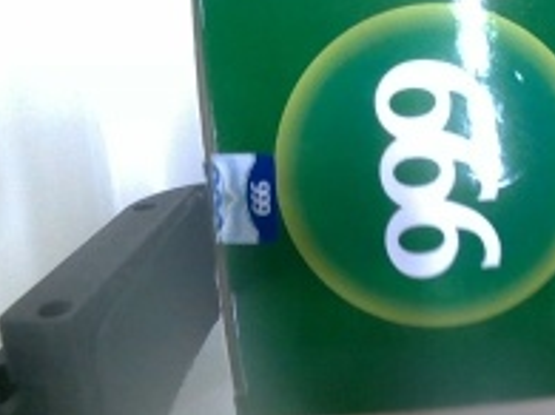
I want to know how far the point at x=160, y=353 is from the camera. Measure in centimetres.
Approximately 8.6 cm.
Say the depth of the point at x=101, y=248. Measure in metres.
Approximately 0.084 m.
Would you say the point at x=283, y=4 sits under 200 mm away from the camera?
Yes.
